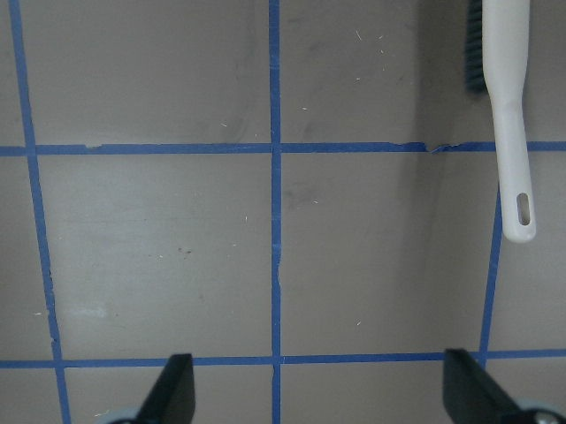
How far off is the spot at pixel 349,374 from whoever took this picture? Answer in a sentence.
The depth of the spot at pixel 349,374 is 475 millimetres.
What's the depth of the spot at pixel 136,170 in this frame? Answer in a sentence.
Relative to the camera, the spot at pixel 136,170 sits at a depth of 415 millimetres.
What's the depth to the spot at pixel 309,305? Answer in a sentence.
The photo places the spot at pixel 309,305 at a depth of 454 millimetres.
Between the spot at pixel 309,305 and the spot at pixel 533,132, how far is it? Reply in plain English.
Straight-line distance, the spot at pixel 533,132 to the spot at pixel 309,305: 295 millimetres.
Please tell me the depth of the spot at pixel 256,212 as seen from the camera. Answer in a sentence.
Seen from the camera, the spot at pixel 256,212 lies at a depth of 428 millimetres.
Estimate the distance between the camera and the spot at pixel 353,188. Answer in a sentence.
Along the camera's viewing axis, the spot at pixel 353,188 is 425 millimetres out.
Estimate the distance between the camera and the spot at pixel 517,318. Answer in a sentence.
The spot at pixel 517,318 appears at a camera distance of 465 millimetres.
